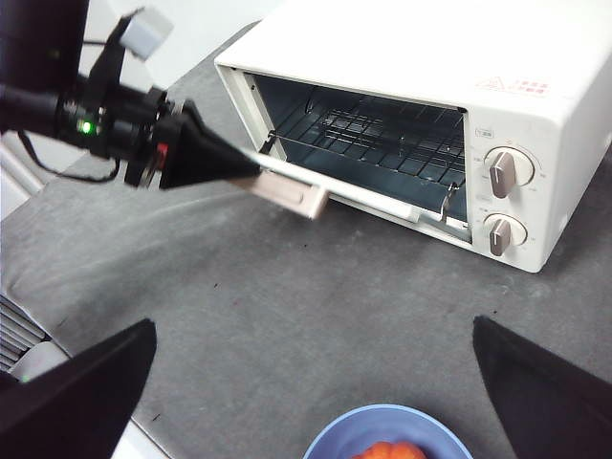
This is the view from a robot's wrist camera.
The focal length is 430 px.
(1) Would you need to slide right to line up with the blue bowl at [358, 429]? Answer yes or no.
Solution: Yes
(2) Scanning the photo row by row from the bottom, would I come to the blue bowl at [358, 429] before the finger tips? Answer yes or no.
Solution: Yes
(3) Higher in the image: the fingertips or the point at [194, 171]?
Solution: The point at [194, 171]
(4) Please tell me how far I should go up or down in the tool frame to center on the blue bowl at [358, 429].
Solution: 201mm down
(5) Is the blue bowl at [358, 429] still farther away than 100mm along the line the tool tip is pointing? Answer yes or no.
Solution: Yes
